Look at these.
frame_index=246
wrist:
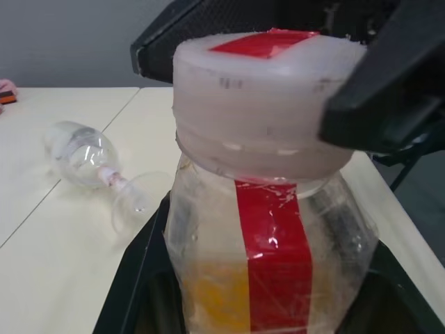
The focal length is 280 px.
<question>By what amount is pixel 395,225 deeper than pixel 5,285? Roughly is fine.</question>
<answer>Around 2in.</answer>
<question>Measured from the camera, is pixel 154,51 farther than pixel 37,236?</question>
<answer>No.</answer>
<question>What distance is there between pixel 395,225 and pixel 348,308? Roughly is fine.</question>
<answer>Around 10in.</answer>
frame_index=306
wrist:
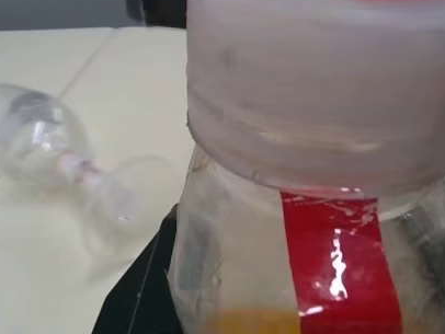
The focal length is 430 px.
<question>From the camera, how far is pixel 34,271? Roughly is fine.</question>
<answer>Around 11in.</answer>
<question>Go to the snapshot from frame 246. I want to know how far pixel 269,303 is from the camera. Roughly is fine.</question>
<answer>Around 2in.</answer>
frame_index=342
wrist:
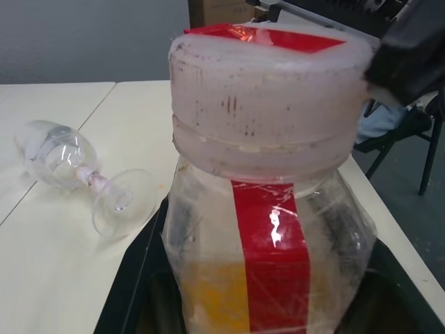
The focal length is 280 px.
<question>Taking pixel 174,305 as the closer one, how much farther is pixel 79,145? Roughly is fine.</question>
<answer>Around 9in.</answer>
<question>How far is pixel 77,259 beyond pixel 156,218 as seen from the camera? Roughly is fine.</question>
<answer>Around 7in.</answer>
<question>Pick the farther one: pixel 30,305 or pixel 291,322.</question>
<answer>Pixel 30,305.</answer>
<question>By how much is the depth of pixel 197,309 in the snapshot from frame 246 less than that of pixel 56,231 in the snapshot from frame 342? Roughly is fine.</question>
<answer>8in.</answer>
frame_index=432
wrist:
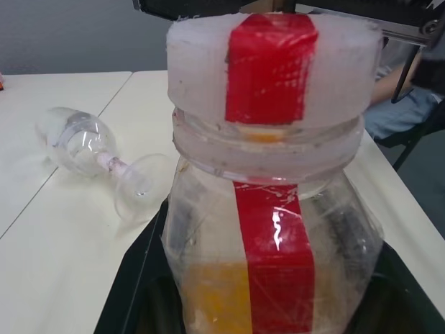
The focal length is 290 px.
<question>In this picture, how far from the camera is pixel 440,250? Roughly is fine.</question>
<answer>Around 9in.</answer>
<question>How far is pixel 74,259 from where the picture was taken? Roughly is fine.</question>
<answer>Around 10in.</answer>
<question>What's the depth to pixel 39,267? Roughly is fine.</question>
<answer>Around 9in.</answer>
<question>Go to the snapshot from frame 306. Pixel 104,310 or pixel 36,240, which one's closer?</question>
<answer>Pixel 104,310.</answer>
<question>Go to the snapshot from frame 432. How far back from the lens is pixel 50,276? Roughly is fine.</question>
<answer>Around 9in.</answer>
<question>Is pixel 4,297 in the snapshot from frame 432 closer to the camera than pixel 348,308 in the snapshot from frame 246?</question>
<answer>No.</answer>
